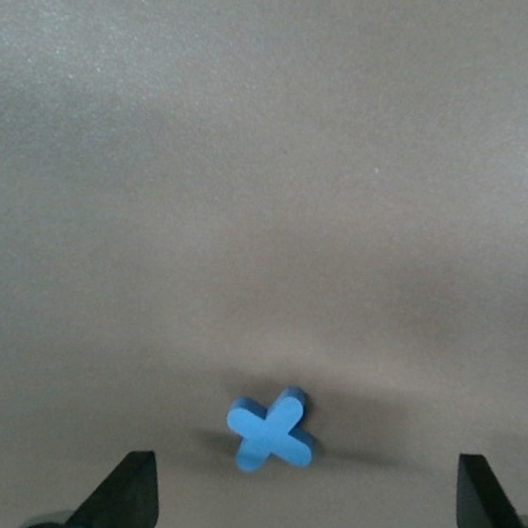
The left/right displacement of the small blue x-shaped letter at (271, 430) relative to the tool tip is 0.011 meters to the left.
